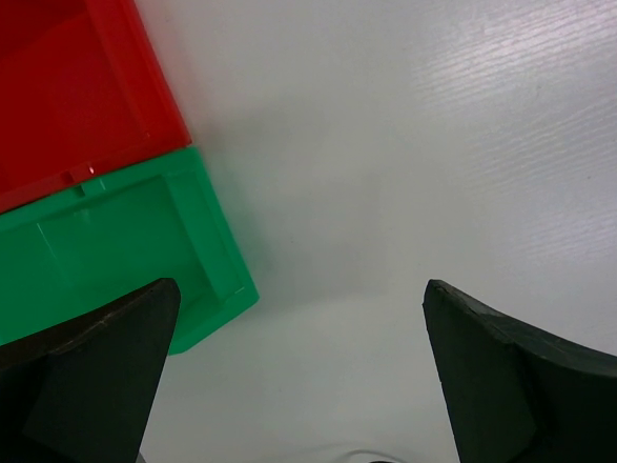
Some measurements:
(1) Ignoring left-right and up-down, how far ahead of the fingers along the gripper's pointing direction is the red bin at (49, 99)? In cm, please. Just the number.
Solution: 19.1
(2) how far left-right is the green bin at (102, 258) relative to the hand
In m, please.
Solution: 0.174 left
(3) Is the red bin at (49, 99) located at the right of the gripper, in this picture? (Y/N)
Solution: N.
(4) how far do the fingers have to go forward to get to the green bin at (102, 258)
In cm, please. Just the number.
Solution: 12.6
